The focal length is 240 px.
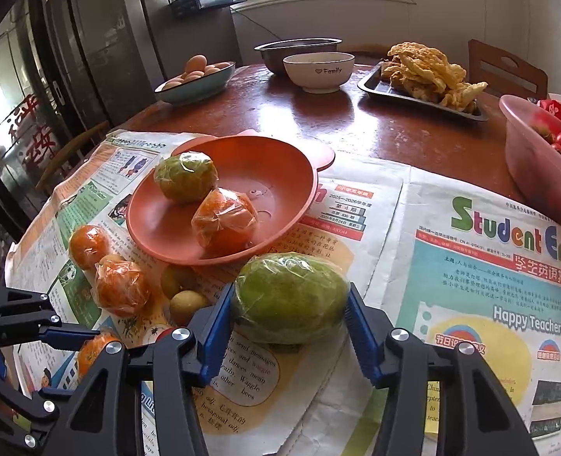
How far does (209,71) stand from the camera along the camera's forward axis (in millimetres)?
393

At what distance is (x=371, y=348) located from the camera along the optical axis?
0.235 feet

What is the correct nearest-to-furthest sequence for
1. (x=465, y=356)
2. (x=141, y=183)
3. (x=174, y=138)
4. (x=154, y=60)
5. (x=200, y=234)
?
(x=465, y=356), (x=200, y=234), (x=141, y=183), (x=174, y=138), (x=154, y=60)

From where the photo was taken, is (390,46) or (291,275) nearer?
(291,275)

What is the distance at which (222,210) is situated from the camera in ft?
0.42

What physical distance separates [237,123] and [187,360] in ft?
0.98

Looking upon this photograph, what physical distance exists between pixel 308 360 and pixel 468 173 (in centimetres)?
21.6

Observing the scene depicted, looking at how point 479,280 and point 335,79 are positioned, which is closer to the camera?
point 479,280

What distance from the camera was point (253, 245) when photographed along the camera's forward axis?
14.2 centimetres

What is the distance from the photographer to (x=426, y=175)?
0.17m

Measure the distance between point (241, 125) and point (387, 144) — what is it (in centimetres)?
18.4

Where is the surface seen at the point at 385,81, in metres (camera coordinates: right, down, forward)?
(0.195, -0.277, 0.357)

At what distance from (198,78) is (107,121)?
898 mm

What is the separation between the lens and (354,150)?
215 millimetres

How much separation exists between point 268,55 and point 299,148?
356mm

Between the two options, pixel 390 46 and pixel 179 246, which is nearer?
pixel 179 246

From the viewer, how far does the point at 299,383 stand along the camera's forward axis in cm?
9.9

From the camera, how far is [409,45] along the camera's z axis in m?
0.27

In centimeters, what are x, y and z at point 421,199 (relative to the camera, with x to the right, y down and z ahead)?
(10.7, -2.2, 15.8)

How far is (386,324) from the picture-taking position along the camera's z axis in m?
0.08

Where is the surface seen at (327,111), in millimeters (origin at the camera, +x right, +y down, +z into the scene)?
(60, -152, 282)

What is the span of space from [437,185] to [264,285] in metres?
0.16

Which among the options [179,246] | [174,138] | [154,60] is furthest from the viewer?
[154,60]
